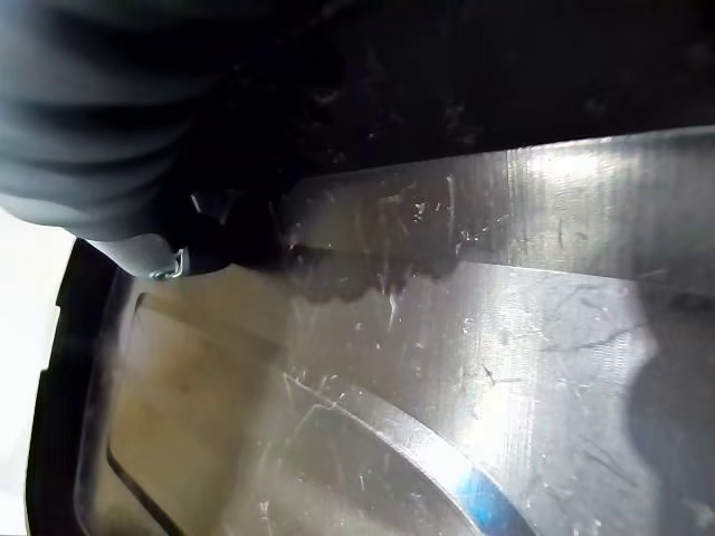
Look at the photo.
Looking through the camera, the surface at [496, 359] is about 7.4cm away.
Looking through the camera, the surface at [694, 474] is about 5.4cm away.
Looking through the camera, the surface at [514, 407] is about 7.8cm away.
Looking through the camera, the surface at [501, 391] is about 7.4cm away.
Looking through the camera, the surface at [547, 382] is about 6.8cm away.
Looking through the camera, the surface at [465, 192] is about 9.9cm away.
